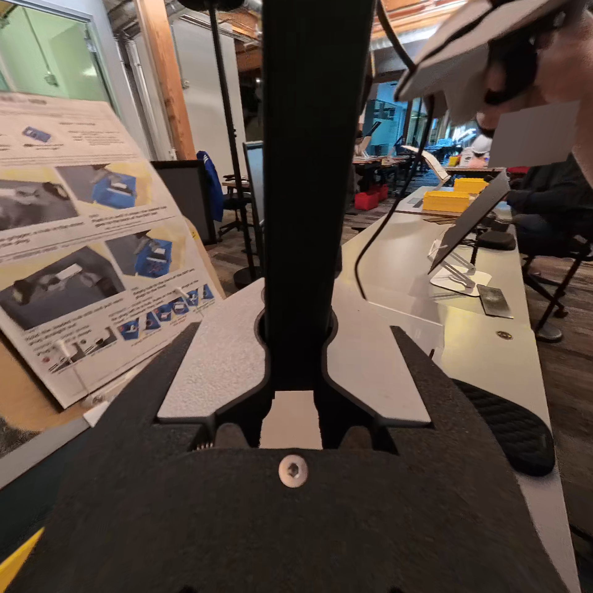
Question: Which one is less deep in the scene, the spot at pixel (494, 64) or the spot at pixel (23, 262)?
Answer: the spot at pixel (494, 64)

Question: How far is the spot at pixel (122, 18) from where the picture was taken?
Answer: ~294.0 cm

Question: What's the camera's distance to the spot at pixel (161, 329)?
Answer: ~42.5 cm

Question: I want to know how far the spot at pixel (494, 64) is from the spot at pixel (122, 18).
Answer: ~471.3 cm

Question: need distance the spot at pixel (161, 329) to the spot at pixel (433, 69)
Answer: ~46.6 cm

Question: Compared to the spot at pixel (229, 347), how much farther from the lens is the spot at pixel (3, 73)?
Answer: ~226.5 cm

